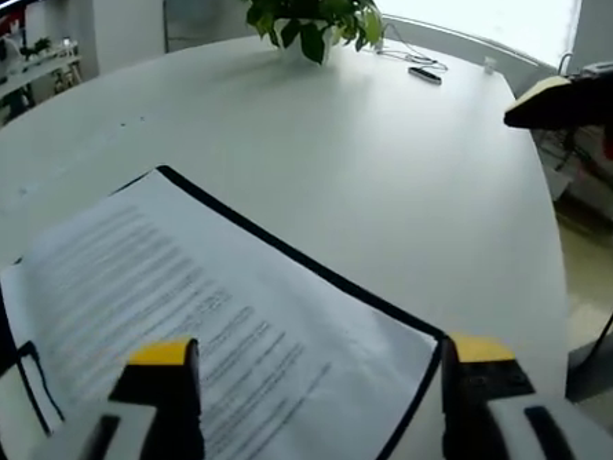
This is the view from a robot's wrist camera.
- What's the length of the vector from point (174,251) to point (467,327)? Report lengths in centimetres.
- Approximately 21.9 centimetres.
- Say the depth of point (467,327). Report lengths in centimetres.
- Roughly 17.4 centimetres.
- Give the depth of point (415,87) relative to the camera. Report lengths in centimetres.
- Depth: 59.8 centimetres.
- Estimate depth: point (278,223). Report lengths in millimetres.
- Around 240 millimetres.
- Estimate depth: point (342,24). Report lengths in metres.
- 0.620 metres, roughly.
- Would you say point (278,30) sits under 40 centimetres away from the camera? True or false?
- false
